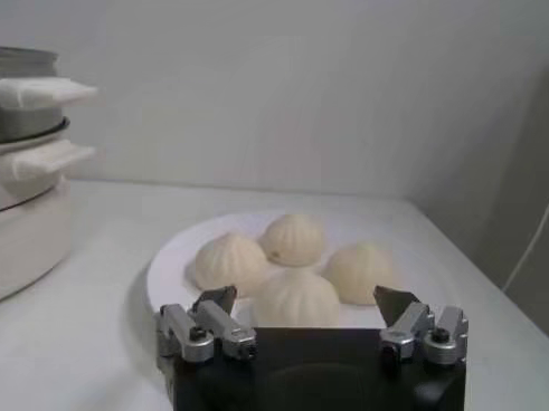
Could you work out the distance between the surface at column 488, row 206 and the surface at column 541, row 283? 23.1 cm.
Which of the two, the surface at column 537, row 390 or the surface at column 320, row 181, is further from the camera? The surface at column 320, row 181.
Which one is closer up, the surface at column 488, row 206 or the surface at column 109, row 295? The surface at column 109, row 295.
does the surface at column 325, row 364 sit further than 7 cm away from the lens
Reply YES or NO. YES.
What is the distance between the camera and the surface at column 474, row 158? 64.4 cm.
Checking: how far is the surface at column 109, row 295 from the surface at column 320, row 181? 40.1 cm.
